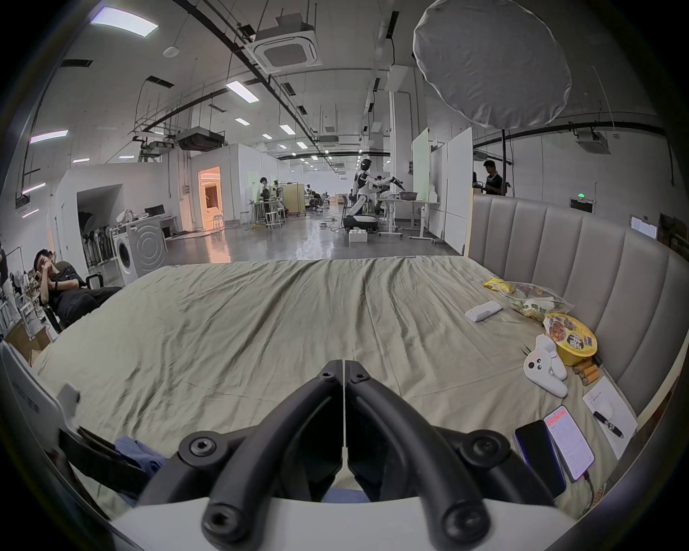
depth of pixel (279, 136): 20.4 ft
true distance pixel (177, 248) to pixel (505, 165): 20.7 ft
farther item, pixel (282, 344) vs pixel (205, 124): pixel (205, 124)
pixel (387, 406) observed depth: 0.2 ft
estimated 3D distance, pixel (205, 124) to pixel (279, 136): 9.2 ft
pixel (177, 248) depth estimate: 13.6 ft
nearest pick (pixel (505, 165), pixel (422, 142)): pixel (505, 165)
